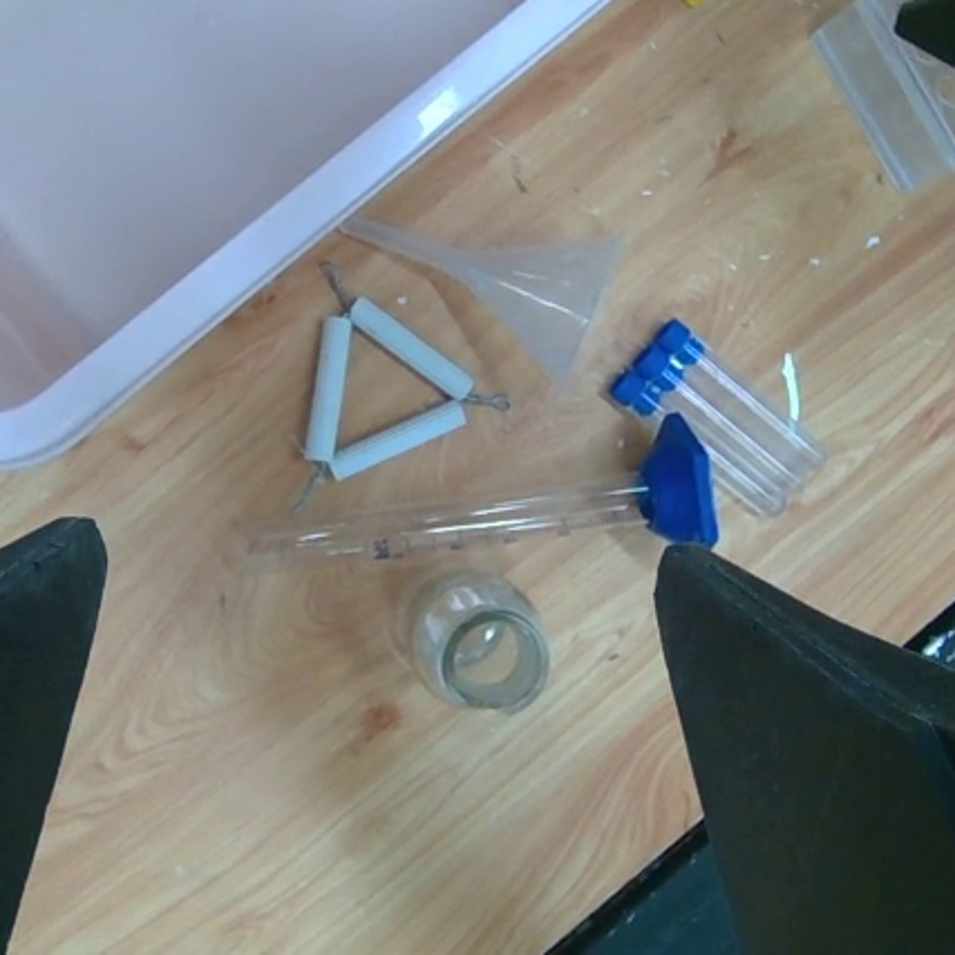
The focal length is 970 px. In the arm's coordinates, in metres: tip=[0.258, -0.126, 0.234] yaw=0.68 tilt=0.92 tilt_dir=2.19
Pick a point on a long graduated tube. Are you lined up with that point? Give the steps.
Long graduated tube: pixel (399, 531)
Where the gripper would land if lowered vertically: (339, 500)
Error right in the image ≈ 0.023 m
Error up in the image ≈ -0.012 m
Image right, in the arm's axes = (cos(yaw), sin(yaw)) = (cos(0.68), sin(0.68)) = (0.778, 0.629)
Image up, in the arm's axes = (-sin(yaw), cos(yaw)) = (-0.629, 0.778)
Move = error right × image right + error up × image up = 0.023 × (0.778, 0.629) + (-0.012) × (-0.629, 0.778) = (0.025, 0.005) m
Target = tip + move = (0.258, -0.126) + (0.025, 0.005) = (0.283, -0.121) m
Distance to move = √(0.025² + 0.005²) = 0.025 m
Lined up (within 0.02 m)? 0.025 ≥ 0.02, so no
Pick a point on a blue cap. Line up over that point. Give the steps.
Blue cap: pixel (674, 473)
Where the gripper would land if lowered vertically: (339, 500)
Error right in the image ≈ 0.117 m
Error up in the image ≈ 0.012 m
Image right, in the arm's axes = (cos(yaw), sin(yaw)) = (cos(0.68), sin(0.68)) = (0.778, 0.629)
Image up, in the arm's axes = (-sin(yaw), cos(yaw)) = (-0.629, 0.778)
Move = error right × image right + error up × image up = 0.117 × (0.778, 0.629) + 0.012 × (-0.629, 0.778) = (0.083, 0.083) m
Target = tip + move = (0.258, -0.126) + (0.083, 0.083) = (0.341, -0.043) m
Distance to move = √(0.083² + 0.083²) = 0.117 m
Lined up to begin with (within 0.02 m)? 0.117 ≥ 0.02, so no
